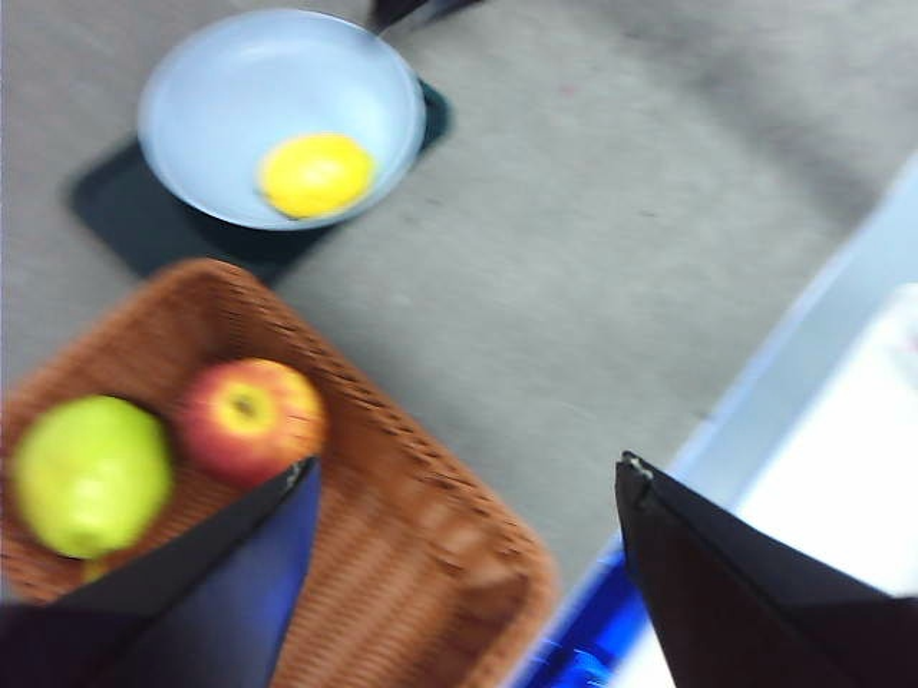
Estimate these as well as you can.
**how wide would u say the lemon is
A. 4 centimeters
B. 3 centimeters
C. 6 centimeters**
C

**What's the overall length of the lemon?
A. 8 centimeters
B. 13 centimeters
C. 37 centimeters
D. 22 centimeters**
A

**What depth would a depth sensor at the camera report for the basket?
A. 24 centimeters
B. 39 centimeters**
B

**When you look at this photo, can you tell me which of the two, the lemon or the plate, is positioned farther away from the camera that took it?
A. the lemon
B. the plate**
B

